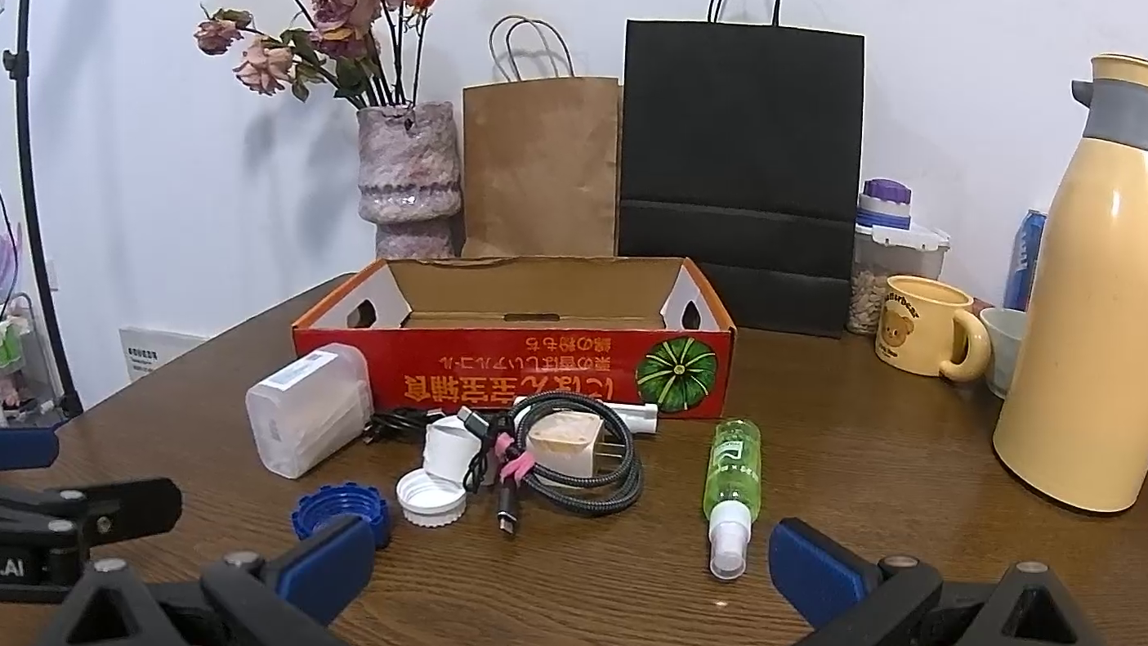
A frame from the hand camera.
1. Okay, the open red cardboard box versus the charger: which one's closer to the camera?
The charger.
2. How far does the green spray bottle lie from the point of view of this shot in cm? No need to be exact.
Around 32 cm.
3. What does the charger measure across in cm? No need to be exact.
Around 4 cm.
